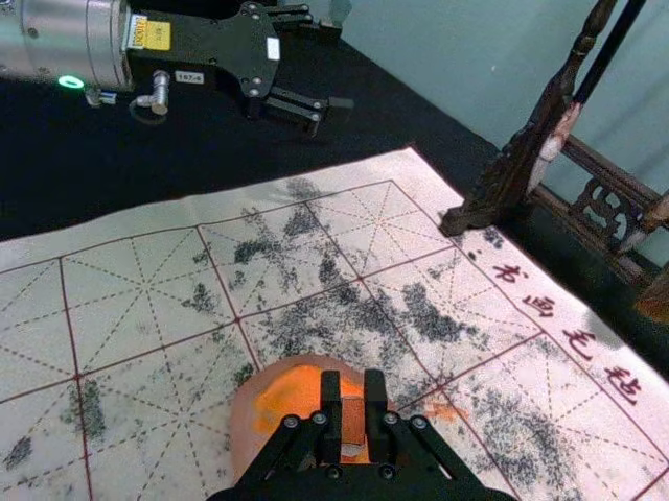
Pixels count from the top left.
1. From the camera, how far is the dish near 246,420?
about 0.22 m
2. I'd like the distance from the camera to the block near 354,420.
about 0.15 m
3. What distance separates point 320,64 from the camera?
about 0.59 m
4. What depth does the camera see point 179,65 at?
about 0.26 m
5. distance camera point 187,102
about 0.47 m
